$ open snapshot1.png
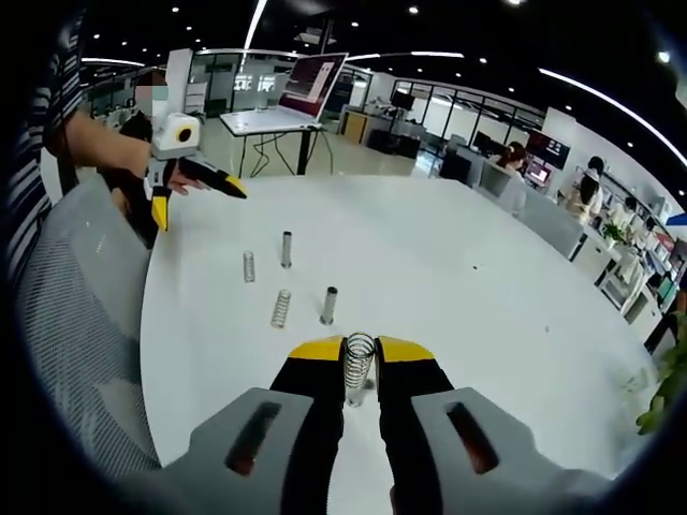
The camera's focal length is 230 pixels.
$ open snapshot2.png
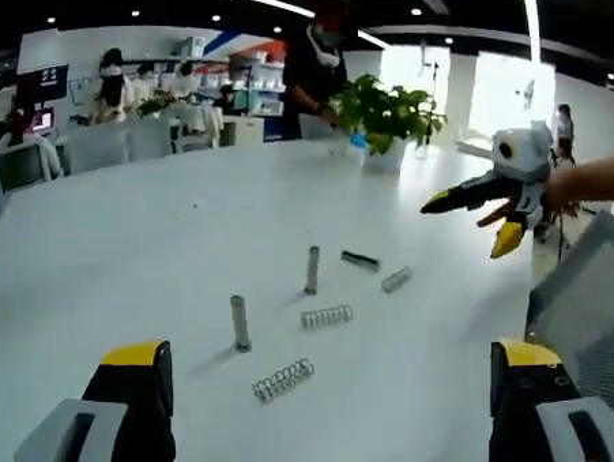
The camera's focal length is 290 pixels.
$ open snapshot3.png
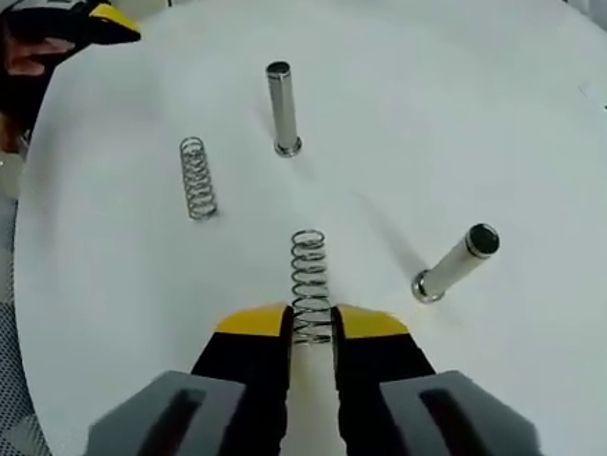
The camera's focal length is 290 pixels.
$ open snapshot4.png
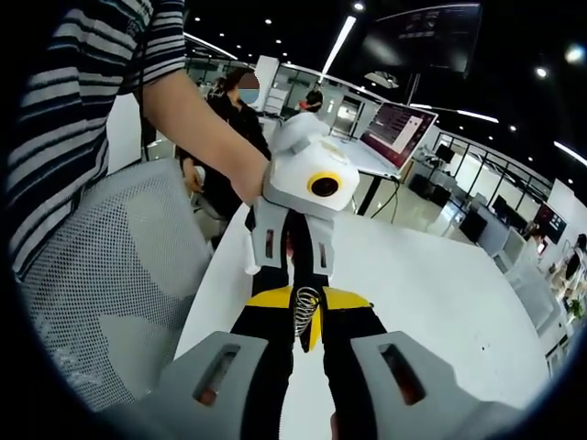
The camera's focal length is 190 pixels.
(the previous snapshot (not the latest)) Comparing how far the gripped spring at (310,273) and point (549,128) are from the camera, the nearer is the gripped spring at (310,273).
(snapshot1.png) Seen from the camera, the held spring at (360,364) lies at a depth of 11.6 cm.
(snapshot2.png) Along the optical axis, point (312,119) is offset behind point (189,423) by 133.0 cm.
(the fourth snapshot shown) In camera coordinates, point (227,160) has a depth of 23.0 cm.
